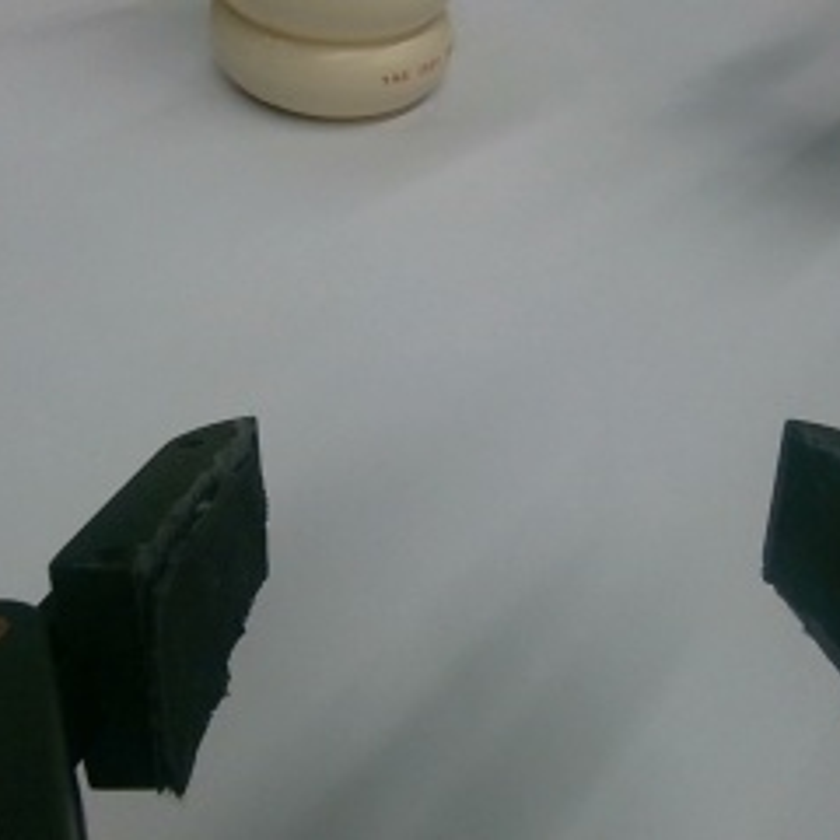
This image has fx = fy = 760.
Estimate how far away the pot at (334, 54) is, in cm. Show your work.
True size ≈ 9.4 cm
Edge pixels: (215, 61), (446, 61)
Size in pixels = 446 - 215 = 231 px
Depth = focal length × true size / size in pixels = 760 × 9.4 / 231 = 30.9 cm
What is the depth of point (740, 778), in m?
0.176
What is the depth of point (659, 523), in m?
0.216
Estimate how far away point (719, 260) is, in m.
0.290
